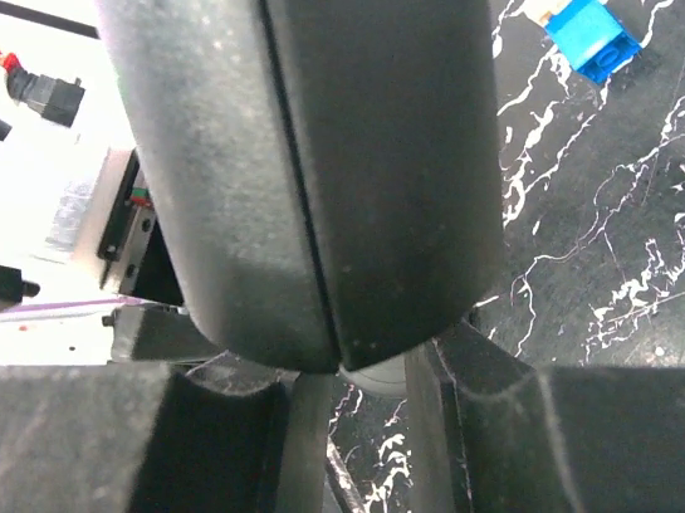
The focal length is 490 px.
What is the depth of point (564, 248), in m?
0.316
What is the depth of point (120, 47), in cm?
6.9
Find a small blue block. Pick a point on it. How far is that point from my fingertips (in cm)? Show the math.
Where the fingertips would meet: pixel (371, 282), depth ≈ 14.9 cm
Small blue block: pixel (590, 35), depth ≈ 27.9 cm
Ahead = object depth - fingertip depth = 27.9 - 14.9 = 13.0 cm
Right of the fingertips ≈ 12.3 cm
Down from the fingertips ≈ -12.3 cm
Straight-line distance = √(ahead² + right² + down²) = √(13.0² + 12.3² + (-12.3)²) = 21.7 cm
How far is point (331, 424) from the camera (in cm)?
47.1
